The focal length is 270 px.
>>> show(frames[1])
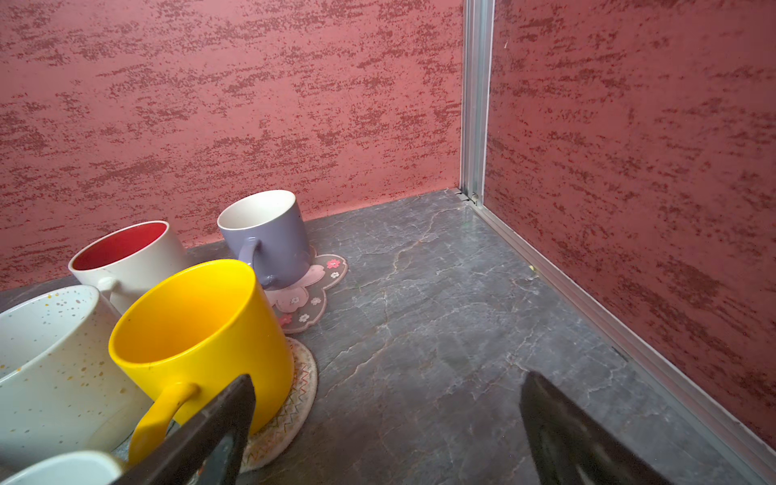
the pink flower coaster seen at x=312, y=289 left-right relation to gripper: left
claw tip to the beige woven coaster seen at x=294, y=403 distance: 0.154 metres
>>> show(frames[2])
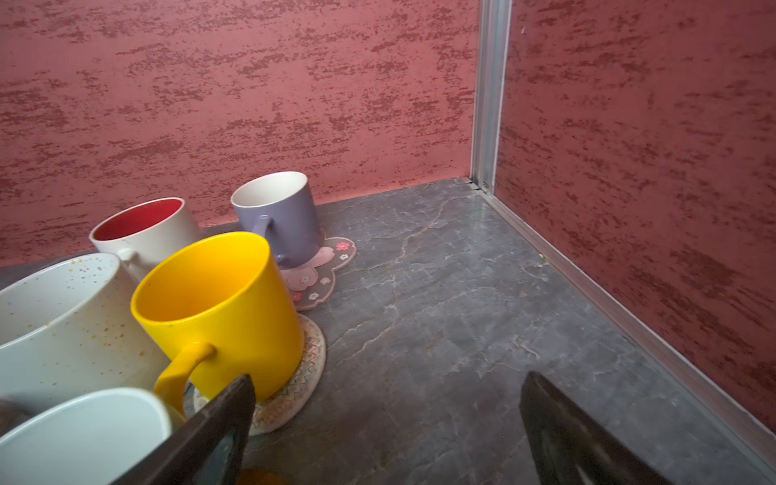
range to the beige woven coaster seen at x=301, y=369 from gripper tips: 0.153 metres
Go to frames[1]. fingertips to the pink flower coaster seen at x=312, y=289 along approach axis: 0.199 metres
